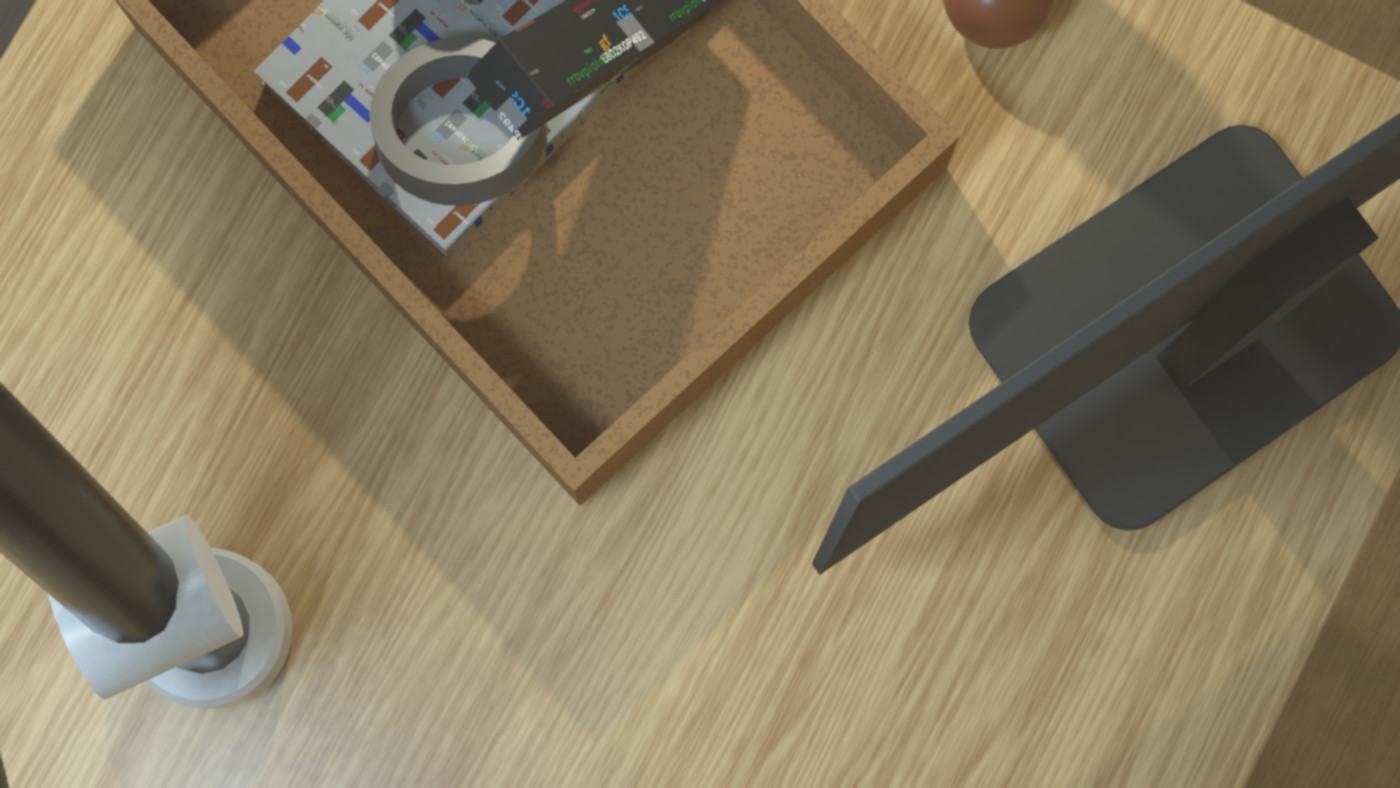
The range from the camera to the monitor at <1188, 377> is 1.4 metres.
The surface at <955, 397> lies at roughly 1.5 metres from the camera.
The surface at <1083, 186> lies at roughly 1.5 metres from the camera.
Between the surface at <738, 87> and the surface at <1083, 186>, the distance is 0.2 metres.
The camera sees the surface at <439, 237> at a depth of 1.5 metres.
The camera depth at the surface at <922, 144> is 1.4 metres.
